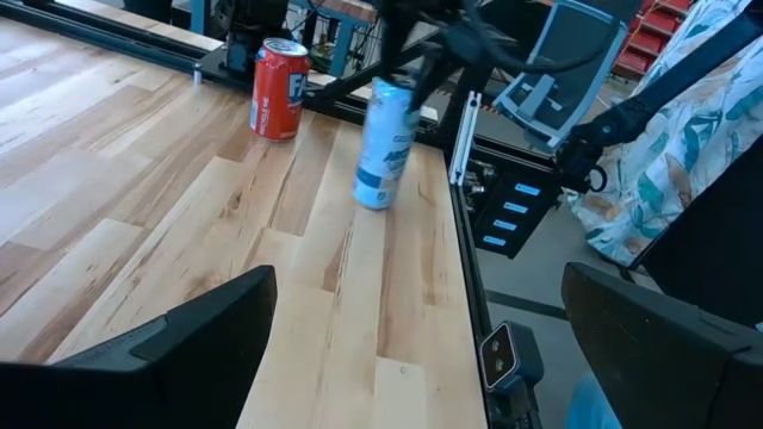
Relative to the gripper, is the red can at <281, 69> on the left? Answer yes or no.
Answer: Yes
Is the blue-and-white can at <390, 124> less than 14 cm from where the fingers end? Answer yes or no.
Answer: No
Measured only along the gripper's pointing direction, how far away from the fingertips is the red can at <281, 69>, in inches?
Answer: 16.1
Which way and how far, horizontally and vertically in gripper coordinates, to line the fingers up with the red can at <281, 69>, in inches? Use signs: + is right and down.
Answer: -5.4, -2.6
